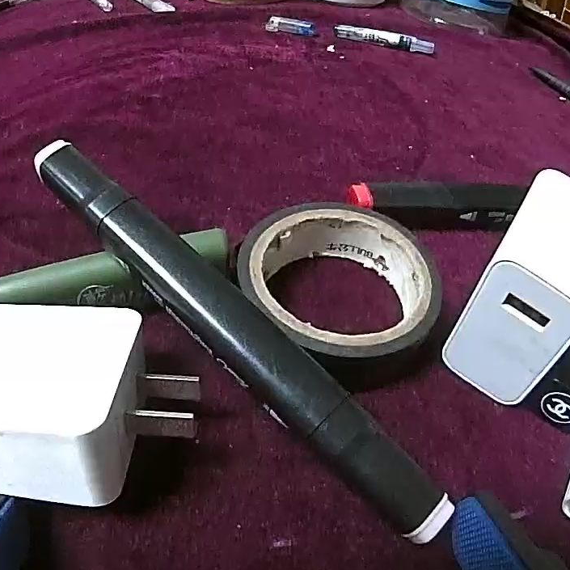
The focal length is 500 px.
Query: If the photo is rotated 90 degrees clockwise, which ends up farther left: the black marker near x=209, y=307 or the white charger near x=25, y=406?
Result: the white charger
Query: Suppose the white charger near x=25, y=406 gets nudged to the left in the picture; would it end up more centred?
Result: no
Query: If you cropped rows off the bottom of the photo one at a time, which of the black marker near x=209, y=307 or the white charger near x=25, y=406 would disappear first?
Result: the white charger
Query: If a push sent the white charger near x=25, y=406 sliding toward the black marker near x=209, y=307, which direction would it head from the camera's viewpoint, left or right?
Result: right
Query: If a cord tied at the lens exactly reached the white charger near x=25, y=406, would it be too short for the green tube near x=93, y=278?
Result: yes
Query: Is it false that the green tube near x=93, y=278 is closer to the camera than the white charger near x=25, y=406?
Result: yes
